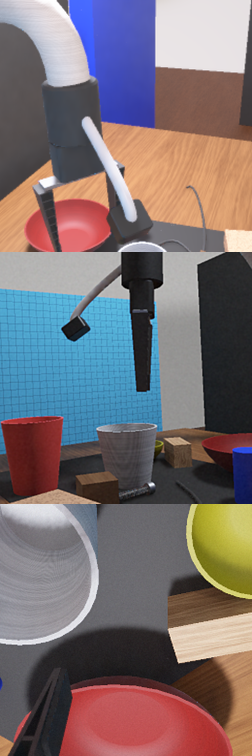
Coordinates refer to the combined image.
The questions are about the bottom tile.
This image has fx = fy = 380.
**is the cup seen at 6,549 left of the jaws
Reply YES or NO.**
YES

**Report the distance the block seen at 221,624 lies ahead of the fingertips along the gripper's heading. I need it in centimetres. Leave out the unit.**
9.0

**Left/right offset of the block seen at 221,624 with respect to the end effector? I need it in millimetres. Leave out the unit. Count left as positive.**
-31

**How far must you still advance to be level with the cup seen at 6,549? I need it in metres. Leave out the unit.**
0.114

